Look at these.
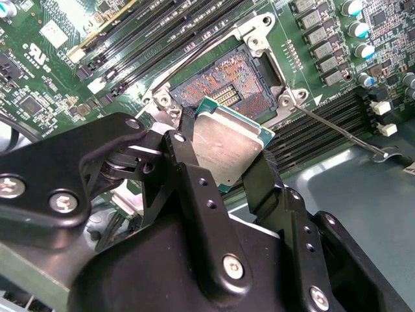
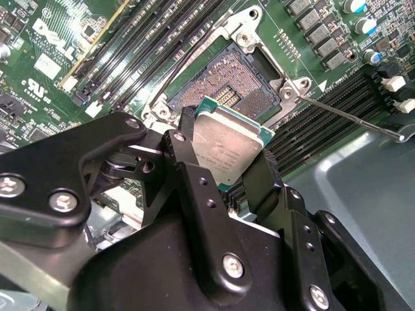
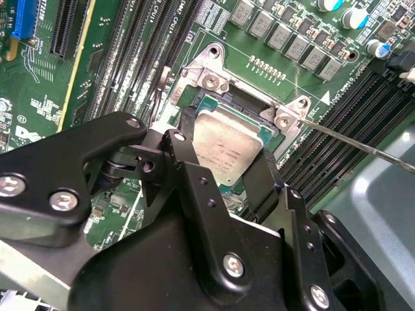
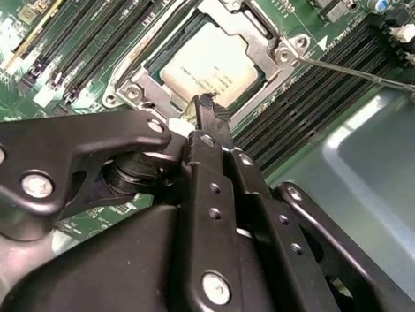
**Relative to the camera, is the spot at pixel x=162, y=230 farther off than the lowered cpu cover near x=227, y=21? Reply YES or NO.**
NO

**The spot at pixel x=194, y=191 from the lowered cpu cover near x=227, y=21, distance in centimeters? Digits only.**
10.8

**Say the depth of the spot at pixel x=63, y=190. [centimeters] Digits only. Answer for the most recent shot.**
7.3

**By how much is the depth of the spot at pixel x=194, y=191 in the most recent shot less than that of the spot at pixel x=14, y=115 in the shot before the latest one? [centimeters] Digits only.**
5.6

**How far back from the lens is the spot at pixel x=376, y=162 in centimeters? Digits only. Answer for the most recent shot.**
20.3

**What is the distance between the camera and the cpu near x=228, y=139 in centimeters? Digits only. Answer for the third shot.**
14.5

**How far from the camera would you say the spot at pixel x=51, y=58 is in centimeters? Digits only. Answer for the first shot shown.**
16.8

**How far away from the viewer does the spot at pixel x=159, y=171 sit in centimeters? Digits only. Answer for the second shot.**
11.1

